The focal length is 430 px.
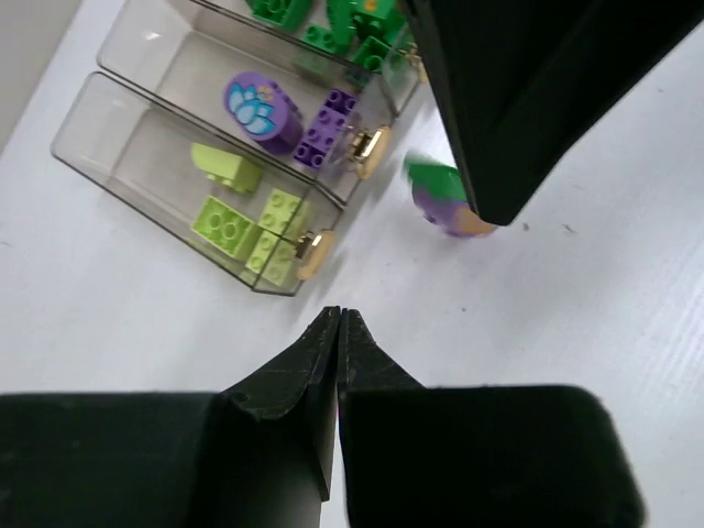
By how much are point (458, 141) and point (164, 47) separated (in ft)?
1.243

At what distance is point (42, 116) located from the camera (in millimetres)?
433

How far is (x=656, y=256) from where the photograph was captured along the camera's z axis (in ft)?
0.889

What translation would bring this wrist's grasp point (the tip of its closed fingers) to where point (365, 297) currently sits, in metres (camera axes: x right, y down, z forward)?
(0.014, 0.004, 0.170)

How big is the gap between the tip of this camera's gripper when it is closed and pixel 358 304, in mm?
171

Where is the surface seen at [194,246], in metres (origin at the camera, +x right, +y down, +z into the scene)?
(-0.110, -0.016, 0.294)

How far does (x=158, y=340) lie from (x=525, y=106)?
1.137ft

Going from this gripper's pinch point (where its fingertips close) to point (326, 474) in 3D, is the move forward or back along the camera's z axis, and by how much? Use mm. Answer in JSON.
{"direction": "back", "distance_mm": 37}

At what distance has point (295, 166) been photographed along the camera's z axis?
1.129ft

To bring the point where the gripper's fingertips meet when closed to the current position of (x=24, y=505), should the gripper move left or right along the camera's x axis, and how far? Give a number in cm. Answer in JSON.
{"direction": "left", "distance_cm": 1.7}

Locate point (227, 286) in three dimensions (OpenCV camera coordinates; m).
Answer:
(-0.105, 0.013, 0.352)

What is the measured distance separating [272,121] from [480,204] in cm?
23.1

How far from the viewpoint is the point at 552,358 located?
11.03 inches

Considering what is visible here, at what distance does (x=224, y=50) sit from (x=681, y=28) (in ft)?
1.221

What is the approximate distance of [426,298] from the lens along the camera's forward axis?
0.307 metres

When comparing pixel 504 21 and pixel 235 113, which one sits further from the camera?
pixel 235 113

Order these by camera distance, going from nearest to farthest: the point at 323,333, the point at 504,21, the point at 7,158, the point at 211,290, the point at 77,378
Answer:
1. the point at 504,21
2. the point at 323,333
3. the point at 211,290
4. the point at 77,378
5. the point at 7,158

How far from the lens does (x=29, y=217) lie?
42.1 cm

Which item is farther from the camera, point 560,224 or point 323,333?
point 560,224

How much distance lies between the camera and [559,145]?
11.9 cm

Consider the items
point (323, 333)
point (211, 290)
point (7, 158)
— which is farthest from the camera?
point (7, 158)

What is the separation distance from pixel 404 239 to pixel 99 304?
0.281 m

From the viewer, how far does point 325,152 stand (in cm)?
31.5

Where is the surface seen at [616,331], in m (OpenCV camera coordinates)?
(0.167, 0.039, 0.272)

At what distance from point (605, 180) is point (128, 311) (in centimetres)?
39.0

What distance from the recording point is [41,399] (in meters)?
0.034

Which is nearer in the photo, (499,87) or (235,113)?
(499,87)
